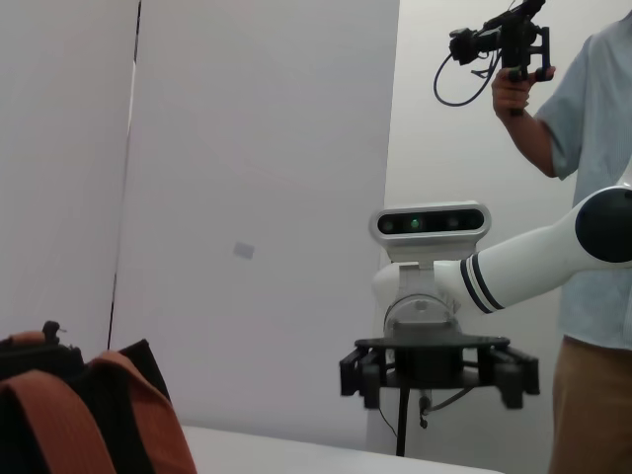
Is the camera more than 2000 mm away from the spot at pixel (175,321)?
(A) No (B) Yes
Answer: A
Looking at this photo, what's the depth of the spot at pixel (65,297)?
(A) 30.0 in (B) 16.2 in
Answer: A
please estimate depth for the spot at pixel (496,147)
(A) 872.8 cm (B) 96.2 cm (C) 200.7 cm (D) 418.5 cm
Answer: C
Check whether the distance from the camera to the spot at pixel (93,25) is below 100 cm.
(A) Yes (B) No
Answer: A
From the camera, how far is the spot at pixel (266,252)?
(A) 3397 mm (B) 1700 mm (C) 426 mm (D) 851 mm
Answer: D
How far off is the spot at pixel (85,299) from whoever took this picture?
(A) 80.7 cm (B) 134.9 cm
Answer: A
